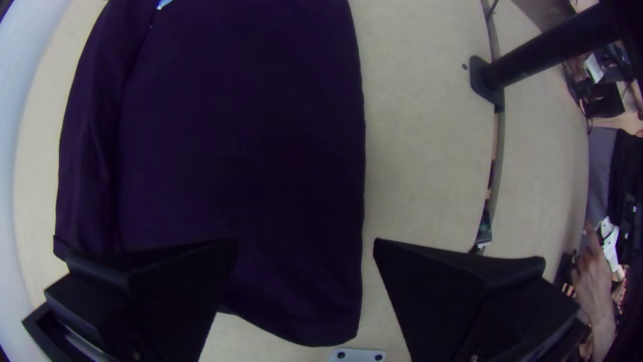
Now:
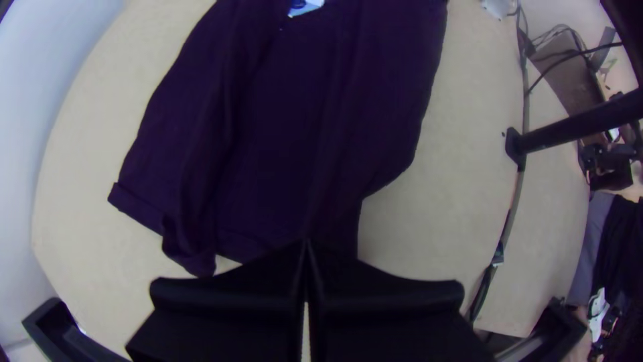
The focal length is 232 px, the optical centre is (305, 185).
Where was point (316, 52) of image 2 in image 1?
[184, 35]
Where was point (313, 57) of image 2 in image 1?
[181, 42]
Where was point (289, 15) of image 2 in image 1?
[158, 7]
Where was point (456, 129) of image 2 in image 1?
[390, 72]
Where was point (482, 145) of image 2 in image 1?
[436, 87]
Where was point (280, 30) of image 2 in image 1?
[150, 27]
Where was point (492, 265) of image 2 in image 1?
[477, 245]
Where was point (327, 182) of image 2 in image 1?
[212, 191]
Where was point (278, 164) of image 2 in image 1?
[159, 183]
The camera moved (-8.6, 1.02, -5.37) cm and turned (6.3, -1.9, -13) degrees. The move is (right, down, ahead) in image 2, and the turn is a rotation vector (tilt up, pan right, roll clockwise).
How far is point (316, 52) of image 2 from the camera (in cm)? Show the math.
Match in image 1: (184, 35)
Lens distortion: too large to triangulate
Estimated depth ≈ 23.0 cm
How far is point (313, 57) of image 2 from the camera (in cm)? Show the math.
Match in image 1: (181, 42)
Lens distortion: too large to triangulate
Estimated depth ≈ 23.0 cm
